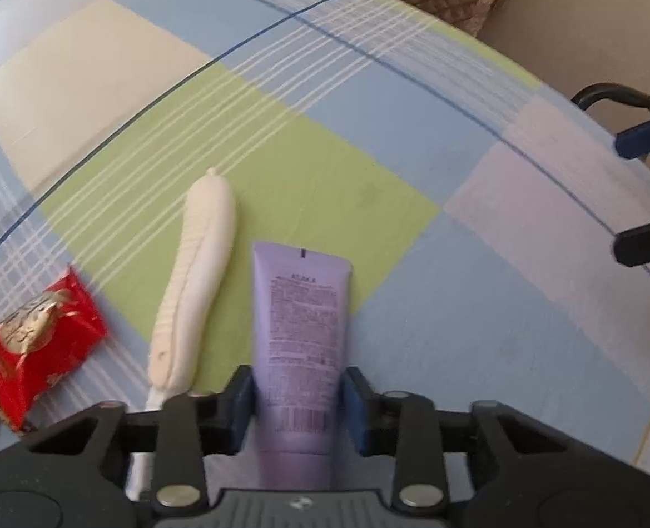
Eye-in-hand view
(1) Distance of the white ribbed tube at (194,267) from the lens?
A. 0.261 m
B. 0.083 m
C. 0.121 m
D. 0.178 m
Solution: D
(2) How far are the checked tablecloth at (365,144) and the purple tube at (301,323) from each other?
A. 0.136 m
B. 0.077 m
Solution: A
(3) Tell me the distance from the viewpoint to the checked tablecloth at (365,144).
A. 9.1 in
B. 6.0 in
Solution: A
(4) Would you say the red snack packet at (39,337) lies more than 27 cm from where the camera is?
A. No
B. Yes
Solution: A
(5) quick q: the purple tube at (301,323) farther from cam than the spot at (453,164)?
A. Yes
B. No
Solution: B
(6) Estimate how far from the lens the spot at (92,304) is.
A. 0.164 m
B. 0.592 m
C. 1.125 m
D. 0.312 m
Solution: A
